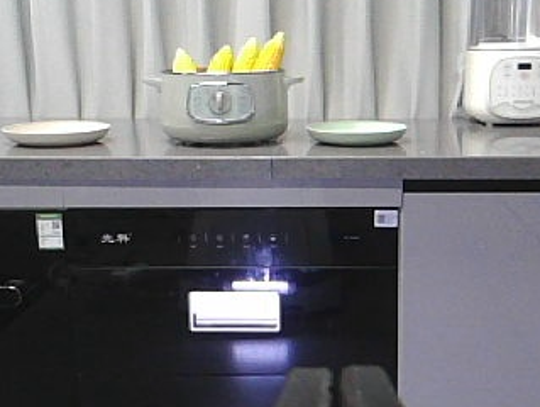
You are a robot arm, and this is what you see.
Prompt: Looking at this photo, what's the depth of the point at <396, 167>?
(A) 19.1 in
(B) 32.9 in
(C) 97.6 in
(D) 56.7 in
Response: D

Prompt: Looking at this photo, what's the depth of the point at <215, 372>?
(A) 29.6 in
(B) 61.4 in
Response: B

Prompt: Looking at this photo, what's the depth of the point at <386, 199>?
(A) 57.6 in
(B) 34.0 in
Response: A

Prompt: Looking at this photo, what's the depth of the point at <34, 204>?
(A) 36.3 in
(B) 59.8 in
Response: B

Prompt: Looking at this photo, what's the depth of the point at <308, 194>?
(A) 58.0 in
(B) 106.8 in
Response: A

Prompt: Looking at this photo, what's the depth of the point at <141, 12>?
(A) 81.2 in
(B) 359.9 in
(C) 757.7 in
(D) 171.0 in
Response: A

